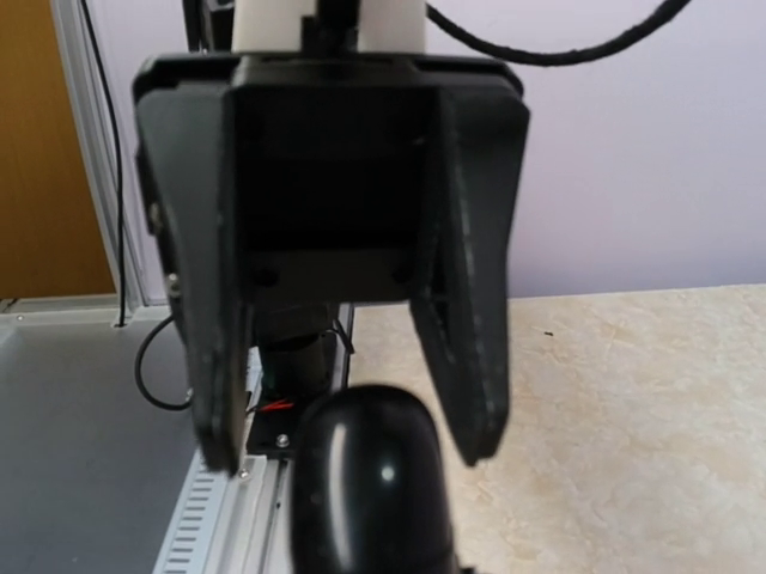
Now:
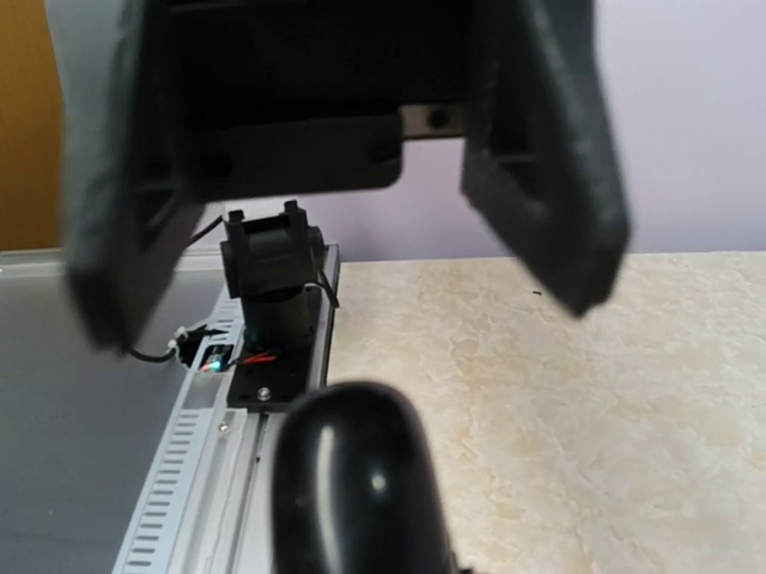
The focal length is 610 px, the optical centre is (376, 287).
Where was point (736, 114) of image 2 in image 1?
[740, 149]
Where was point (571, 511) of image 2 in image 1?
[586, 550]
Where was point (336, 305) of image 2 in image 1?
[351, 350]
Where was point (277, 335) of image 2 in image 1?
[294, 382]
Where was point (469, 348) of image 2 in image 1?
hidden
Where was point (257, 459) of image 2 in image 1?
[278, 505]
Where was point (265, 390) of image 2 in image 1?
[283, 437]
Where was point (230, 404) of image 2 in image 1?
[250, 451]
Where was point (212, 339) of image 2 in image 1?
hidden
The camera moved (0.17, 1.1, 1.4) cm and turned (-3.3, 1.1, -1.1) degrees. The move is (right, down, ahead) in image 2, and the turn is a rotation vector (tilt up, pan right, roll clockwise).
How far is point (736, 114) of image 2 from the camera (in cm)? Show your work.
Match in image 1: (740, 149)
Lens distortion: too large to triangulate
Depth ~ 69.9 cm
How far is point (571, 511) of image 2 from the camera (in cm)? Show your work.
Match in image 1: (586, 550)
Lens distortion: too large to triangulate
Depth ~ 41.1 cm
